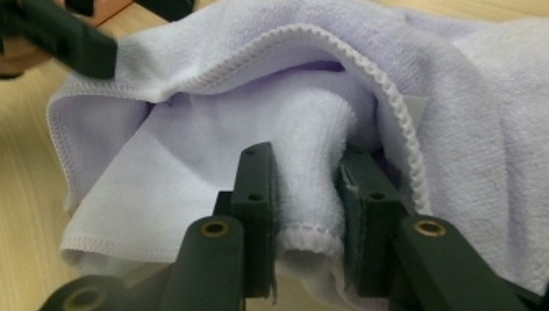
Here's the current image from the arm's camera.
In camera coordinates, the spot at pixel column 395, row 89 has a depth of 9 centimetres.
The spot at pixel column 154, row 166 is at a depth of 16 centimetres.
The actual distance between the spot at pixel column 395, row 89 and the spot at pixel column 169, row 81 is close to 9 centimetres.
